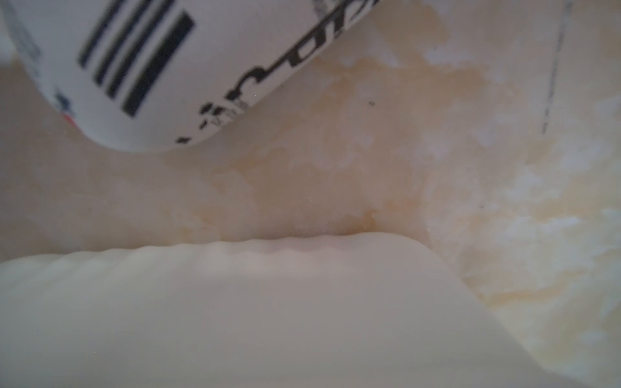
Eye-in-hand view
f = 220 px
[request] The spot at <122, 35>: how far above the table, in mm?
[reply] Its height is 38 mm.
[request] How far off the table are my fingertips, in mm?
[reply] The tips are 21 mm up.
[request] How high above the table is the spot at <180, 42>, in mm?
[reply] Its height is 38 mm.
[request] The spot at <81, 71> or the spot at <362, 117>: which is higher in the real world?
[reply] It's the spot at <81, 71>.
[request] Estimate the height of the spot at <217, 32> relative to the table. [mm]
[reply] Its height is 37 mm.
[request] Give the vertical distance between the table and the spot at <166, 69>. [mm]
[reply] Its height is 38 mm.
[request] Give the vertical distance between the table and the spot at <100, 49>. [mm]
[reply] It's 38 mm up.
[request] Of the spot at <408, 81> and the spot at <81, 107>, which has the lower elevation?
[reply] It's the spot at <408, 81>.
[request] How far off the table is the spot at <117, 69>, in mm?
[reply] Its height is 38 mm.
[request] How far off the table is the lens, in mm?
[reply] It's 90 mm up.
